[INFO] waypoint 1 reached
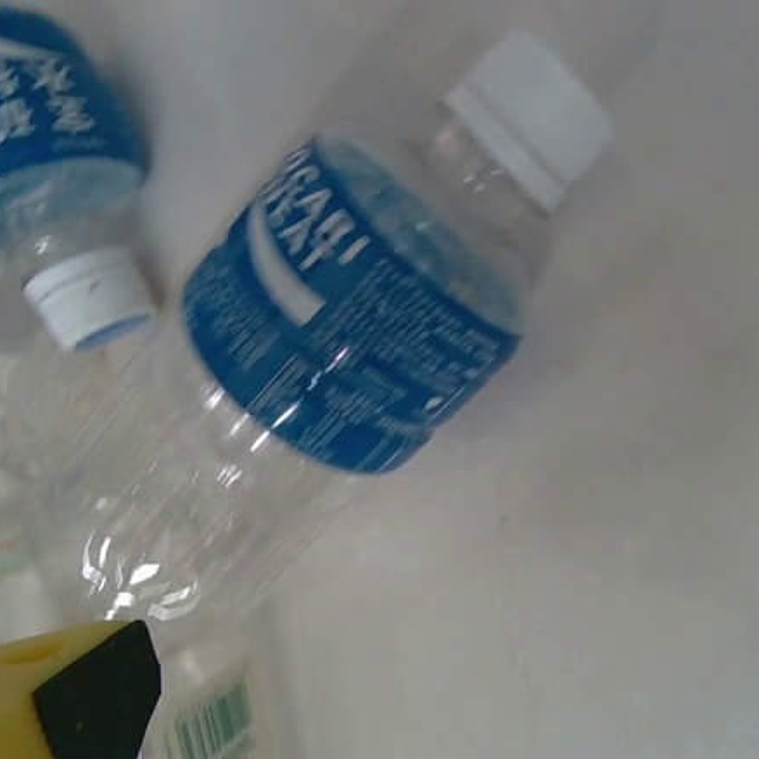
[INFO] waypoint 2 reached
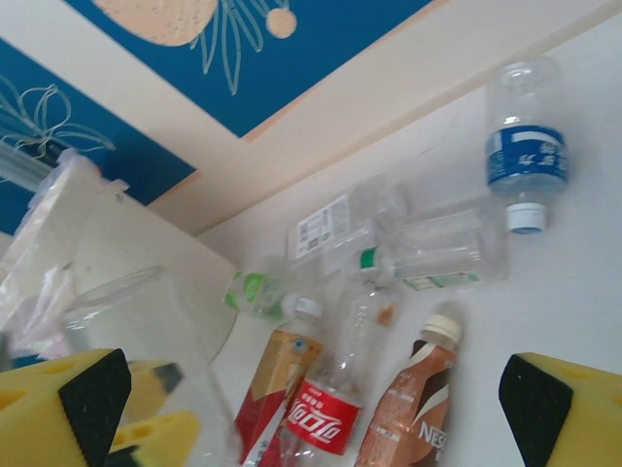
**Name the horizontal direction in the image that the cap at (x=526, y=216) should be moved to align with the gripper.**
left

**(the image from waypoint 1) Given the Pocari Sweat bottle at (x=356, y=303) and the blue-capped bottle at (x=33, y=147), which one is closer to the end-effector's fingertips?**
Pocari Sweat bottle

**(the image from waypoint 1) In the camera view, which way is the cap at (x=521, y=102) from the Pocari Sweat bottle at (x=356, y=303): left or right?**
right

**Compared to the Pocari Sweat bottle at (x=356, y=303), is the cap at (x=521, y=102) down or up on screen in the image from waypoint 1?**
up

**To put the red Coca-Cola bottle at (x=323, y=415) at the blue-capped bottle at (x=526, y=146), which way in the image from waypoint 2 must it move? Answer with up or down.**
up

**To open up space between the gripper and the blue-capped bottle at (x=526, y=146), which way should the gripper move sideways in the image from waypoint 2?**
left

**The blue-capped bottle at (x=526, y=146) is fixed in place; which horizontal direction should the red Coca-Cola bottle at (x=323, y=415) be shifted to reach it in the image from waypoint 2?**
right

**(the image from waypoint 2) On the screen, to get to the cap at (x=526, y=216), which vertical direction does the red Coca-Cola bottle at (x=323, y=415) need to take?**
up

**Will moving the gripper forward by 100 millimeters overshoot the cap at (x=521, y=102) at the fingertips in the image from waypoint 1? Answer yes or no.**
Yes.

